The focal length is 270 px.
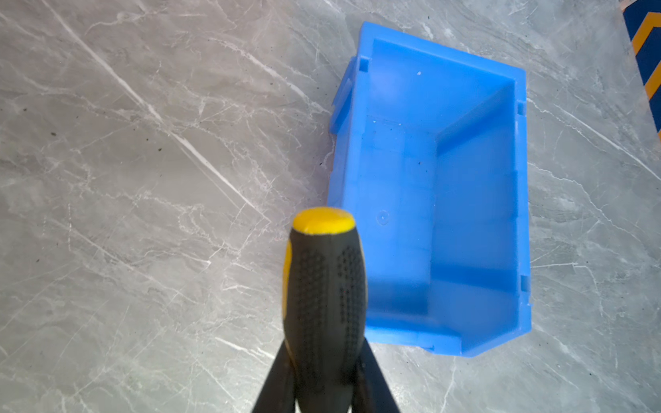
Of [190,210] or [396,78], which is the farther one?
[190,210]

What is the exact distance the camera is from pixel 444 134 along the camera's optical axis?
0.322m

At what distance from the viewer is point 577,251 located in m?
0.362

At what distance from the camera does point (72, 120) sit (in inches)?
10.13

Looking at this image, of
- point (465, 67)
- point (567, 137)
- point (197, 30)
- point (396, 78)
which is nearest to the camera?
point (465, 67)

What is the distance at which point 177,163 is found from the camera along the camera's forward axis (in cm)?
27.2

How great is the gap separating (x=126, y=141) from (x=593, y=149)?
0.605m

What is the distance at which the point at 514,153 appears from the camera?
8.81 inches

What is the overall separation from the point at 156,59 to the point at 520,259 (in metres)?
0.387

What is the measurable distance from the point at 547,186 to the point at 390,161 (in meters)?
0.231

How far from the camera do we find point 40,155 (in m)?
0.248

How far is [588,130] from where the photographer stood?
0.398m

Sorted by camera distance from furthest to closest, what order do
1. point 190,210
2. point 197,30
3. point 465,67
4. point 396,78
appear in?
point 197,30, point 190,210, point 396,78, point 465,67

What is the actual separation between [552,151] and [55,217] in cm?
58.6

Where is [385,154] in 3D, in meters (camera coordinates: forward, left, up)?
(0.318, -0.065, 0.058)

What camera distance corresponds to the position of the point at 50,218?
0.243 metres

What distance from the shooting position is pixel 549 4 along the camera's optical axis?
0.419 m

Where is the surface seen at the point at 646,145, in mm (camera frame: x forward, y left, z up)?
(417, -490, 88)

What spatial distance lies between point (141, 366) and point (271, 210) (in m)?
0.174

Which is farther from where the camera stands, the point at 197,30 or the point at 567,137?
the point at 567,137

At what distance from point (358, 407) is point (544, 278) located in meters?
0.380

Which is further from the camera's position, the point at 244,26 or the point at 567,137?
the point at 567,137

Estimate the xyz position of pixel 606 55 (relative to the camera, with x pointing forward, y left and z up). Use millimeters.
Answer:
(429, -446, 228)
